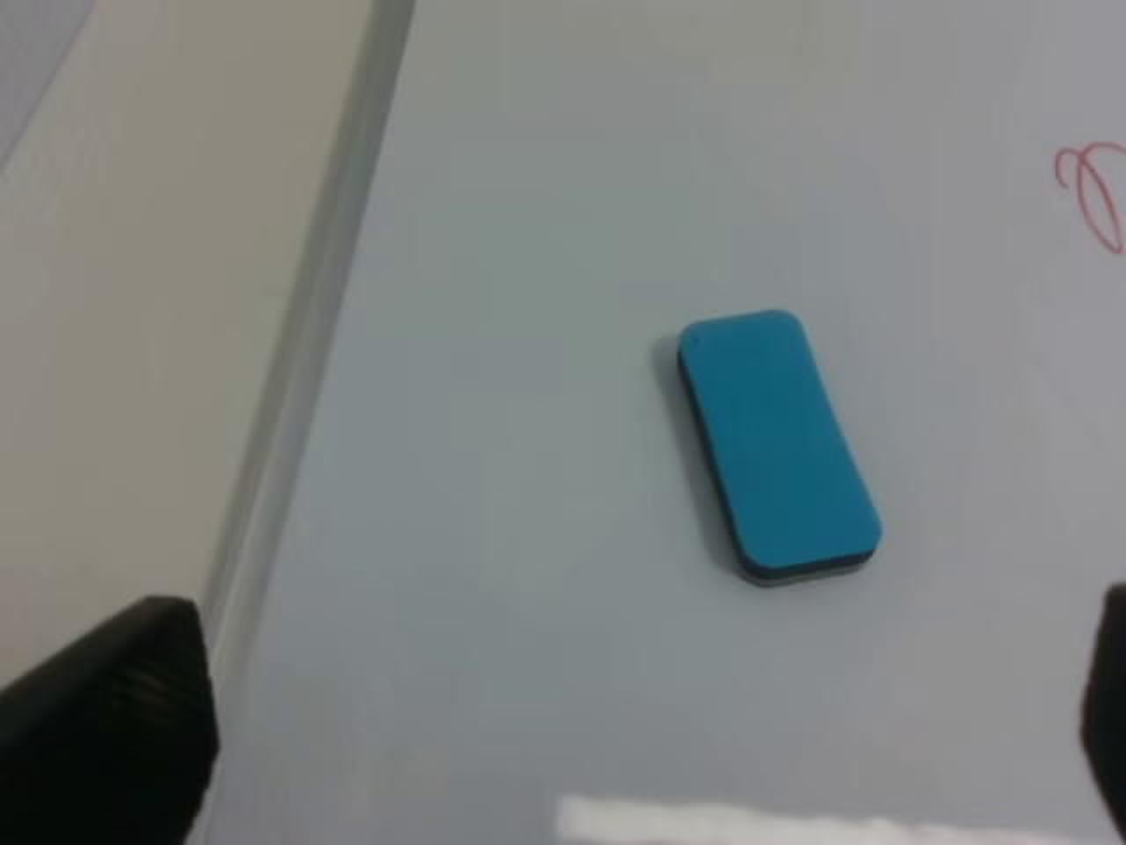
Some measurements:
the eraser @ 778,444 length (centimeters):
10.8
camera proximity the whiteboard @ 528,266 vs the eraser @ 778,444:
eraser
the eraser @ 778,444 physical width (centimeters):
5.1
